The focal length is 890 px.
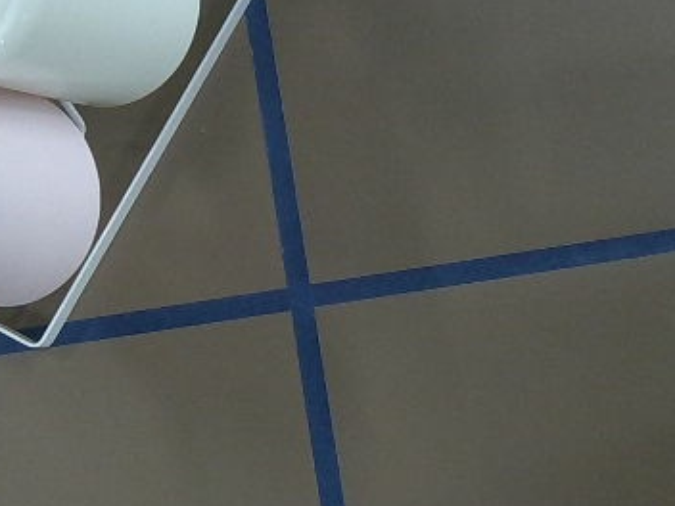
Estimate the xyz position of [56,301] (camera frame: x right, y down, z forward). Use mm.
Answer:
(-120, 21, 373)

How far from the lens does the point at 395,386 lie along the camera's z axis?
37.6 cm

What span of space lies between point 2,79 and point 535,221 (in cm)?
22.9

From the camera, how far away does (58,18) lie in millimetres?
243

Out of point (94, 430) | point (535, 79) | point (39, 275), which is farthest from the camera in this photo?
point (535, 79)

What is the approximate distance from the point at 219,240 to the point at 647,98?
0.20m

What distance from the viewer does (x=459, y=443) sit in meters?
0.37

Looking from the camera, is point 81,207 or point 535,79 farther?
point 535,79

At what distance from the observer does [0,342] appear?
1.221 feet

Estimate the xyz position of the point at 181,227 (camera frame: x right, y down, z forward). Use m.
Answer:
(-0.067, -0.011, 0.381)

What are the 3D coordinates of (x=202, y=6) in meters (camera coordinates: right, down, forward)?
(-0.060, -0.109, 0.394)

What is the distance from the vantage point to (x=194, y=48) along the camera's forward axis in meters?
0.39

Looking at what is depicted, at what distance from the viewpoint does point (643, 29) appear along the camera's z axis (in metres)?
0.40

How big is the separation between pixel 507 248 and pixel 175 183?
5.71 inches

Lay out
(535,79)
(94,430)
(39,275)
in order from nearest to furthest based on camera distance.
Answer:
(39,275)
(94,430)
(535,79)

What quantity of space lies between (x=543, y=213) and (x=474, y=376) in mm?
76

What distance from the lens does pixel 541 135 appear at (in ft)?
1.28

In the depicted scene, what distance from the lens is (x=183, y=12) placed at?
0.29 meters

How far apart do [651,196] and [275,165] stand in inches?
6.35

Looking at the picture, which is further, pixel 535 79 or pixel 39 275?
pixel 535 79

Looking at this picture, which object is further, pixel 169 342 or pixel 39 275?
pixel 169 342

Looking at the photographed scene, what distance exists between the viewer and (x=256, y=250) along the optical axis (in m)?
0.38
